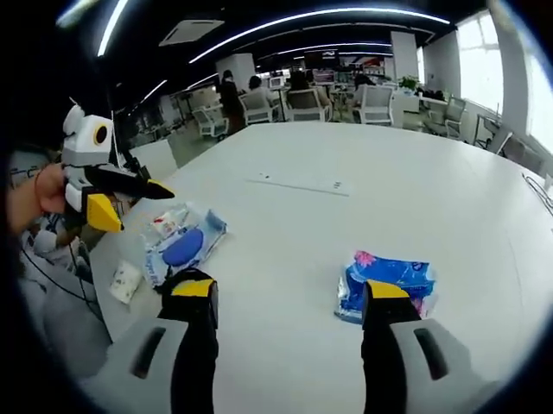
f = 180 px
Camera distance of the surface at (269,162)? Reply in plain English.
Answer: The distance between the lens and the surface at (269,162) is 59.2cm.
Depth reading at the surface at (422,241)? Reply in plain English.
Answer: The z-distance from the camera to the surface at (422,241) is 25.6cm.
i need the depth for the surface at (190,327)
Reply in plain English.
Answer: In this image, the depth of the surface at (190,327) is roughly 5.7cm.
